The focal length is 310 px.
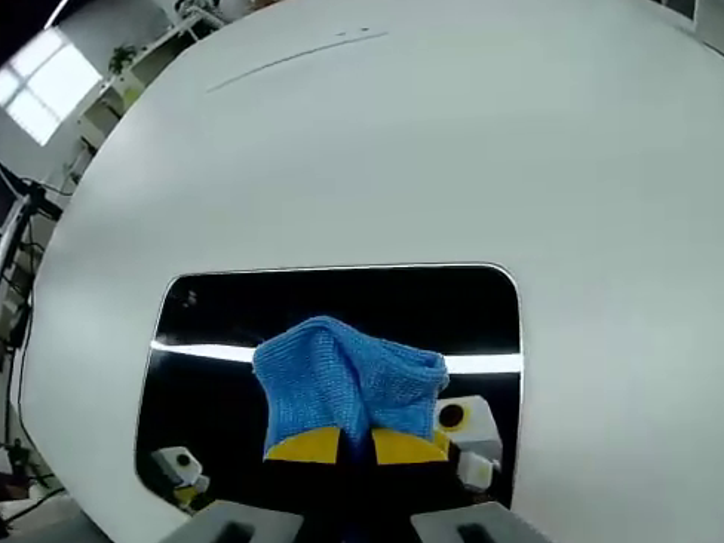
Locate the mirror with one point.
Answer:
[217,331]

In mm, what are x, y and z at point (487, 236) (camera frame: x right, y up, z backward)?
(68, 19, -159)

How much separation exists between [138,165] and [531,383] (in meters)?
0.48

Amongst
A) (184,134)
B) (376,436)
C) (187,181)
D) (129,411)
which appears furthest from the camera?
(184,134)

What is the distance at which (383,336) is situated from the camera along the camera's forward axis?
145mm

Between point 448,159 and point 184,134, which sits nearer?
point 448,159

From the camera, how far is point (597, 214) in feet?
0.48

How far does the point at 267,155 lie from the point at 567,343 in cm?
24.9

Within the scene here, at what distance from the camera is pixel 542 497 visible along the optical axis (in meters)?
0.10

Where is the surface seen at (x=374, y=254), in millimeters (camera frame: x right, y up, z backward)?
(7, 9, -170)

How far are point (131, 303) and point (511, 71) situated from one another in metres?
0.40

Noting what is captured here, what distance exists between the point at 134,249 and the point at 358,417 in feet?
0.90

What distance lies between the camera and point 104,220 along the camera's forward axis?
30.1cm

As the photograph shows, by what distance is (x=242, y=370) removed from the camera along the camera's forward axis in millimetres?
155

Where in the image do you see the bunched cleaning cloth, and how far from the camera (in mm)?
[344,382], 104 mm

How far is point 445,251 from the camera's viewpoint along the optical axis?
0.16 meters

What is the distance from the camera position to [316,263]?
178mm

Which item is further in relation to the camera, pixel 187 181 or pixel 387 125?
pixel 187 181

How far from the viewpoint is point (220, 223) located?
21.9 centimetres
